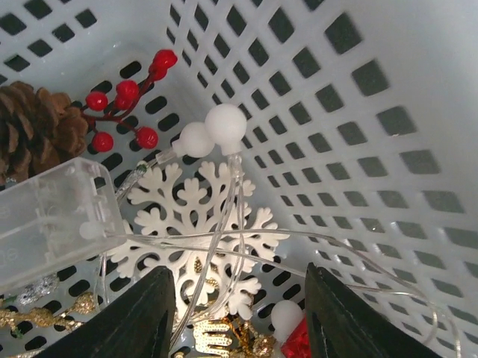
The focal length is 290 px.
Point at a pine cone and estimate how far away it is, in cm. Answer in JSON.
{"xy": [43, 130], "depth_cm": 10.4}
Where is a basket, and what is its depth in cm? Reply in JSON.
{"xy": [355, 92], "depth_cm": 6.3}
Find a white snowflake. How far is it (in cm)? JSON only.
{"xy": [195, 214], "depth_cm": 14.1}
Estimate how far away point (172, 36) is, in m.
0.11
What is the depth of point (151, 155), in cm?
13.7
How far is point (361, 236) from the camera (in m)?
0.10
